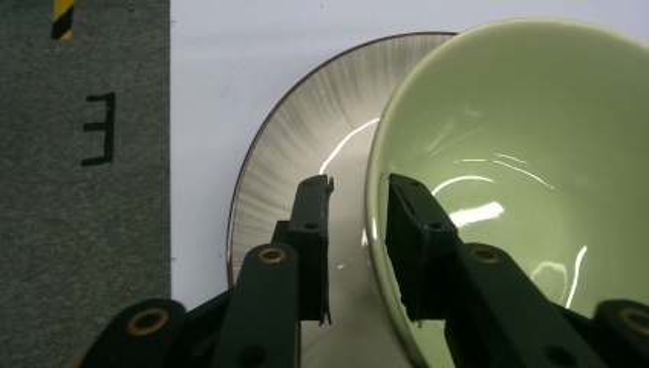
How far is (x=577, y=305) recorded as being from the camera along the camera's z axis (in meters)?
0.12

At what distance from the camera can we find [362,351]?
12.7 centimetres

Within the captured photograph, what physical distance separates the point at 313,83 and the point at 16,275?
0.89m

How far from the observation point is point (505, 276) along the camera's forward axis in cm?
5.9

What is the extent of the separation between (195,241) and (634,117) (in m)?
0.17

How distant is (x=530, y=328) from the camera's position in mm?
48

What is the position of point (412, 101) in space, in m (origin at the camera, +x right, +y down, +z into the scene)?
(0.024, -0.021, 0.088)

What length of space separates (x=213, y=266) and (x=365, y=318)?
6.6 cm

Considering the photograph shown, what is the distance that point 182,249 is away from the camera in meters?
0.14

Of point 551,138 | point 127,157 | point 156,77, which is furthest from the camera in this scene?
point 156,77

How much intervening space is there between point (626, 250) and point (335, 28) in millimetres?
165

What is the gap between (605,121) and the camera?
0.388ft

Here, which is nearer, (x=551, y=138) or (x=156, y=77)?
(x=551, y=138)

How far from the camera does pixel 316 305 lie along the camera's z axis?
76 mm

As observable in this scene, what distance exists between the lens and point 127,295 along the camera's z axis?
700 millimetres

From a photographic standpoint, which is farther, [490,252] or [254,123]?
[254,123]

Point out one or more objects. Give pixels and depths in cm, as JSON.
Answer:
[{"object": "pale green bowl", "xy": [521, 177], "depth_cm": 14.1}, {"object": "grey ribbed plate", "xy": [306, 115], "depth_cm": 14.1}]

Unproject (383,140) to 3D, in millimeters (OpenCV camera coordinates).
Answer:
(14, -10, 75)
